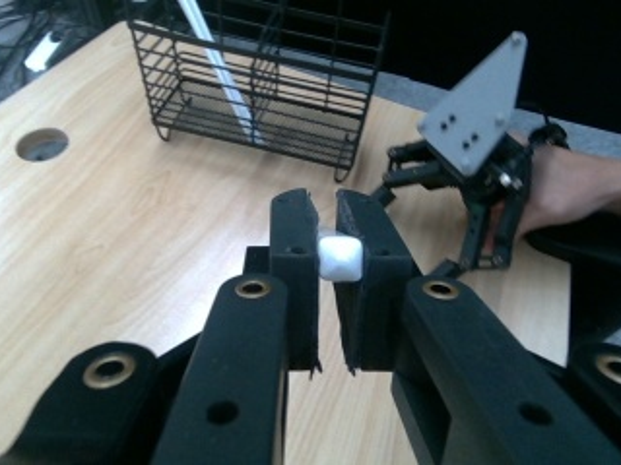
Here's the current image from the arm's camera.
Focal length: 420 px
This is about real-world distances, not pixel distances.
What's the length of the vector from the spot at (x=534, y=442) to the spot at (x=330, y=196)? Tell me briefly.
About 37.2 cm apart.

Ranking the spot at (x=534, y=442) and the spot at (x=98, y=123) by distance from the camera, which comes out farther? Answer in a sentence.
The spot at (x=98, y=123) is farther.

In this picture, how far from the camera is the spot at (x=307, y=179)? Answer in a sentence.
The camera is 42.5 cm from the spot at (x=307, y=179).

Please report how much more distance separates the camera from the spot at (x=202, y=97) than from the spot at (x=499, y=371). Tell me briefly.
by 41.8 cm

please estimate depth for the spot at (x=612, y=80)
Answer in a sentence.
The spot at (x=612, y=80) sits about 112.8 cm away.

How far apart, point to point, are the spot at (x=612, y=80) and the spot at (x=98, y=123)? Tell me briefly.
~126.2 cm

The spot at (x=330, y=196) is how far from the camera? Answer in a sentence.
The spot at (x=330, y=196) sits about 41.5 cm away.

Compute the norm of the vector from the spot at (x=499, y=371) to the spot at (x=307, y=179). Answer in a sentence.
The distance is about 37.6 cm.

